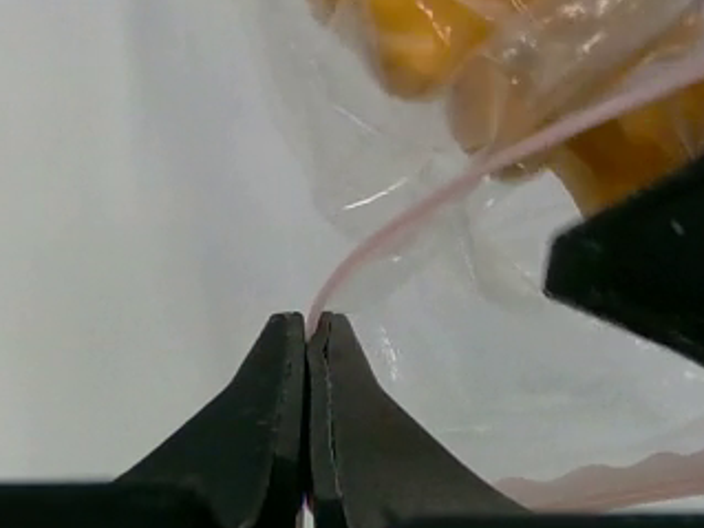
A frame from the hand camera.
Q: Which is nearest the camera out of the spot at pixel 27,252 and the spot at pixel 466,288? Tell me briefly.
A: That's the spot at pixel 27,252.
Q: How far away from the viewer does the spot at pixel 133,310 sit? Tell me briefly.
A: The camera is 0.337 m from the spot at pixel 133,310.
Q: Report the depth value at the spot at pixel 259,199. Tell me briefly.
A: Close to 0.373 m.
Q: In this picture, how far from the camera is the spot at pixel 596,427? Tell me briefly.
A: Close to 0.371 m.
